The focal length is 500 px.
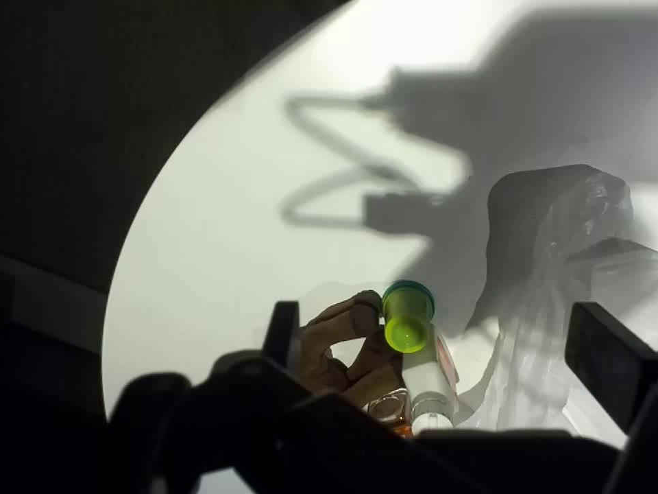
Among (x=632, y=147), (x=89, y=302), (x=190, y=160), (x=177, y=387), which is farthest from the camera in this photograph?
(x=89, y=302)

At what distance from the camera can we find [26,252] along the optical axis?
1414mm

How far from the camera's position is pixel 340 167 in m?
0.445

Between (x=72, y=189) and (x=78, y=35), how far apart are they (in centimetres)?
37.8

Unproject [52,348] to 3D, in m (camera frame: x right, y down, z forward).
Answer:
(-0.827, 0.303, 1.525)

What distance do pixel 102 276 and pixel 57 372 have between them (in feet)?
1.304

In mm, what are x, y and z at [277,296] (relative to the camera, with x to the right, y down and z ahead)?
(-51, 50, 503)

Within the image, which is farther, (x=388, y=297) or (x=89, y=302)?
(x=89, y=302)

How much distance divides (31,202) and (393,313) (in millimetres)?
1264

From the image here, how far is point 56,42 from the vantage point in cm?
119.1

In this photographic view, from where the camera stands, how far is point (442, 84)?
405 mm

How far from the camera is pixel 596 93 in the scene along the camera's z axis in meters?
0.388

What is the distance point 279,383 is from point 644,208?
412 mm

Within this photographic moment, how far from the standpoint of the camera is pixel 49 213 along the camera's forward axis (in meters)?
1.355

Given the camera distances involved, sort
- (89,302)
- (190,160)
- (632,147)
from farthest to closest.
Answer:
1. (89,302)
2. (190,160)
3. (632,147)

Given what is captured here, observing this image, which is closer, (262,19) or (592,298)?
(592,298)

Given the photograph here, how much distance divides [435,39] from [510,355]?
0.911 ft

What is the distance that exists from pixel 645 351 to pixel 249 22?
1.132 metres

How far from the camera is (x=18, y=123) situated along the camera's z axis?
1.278m

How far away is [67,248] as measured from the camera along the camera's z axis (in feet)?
4.545

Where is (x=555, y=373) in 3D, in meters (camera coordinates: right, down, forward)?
(0.194, 0.108, 0.425)

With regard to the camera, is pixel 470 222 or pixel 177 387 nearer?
pixel 177 387

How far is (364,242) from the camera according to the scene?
1.531 ft
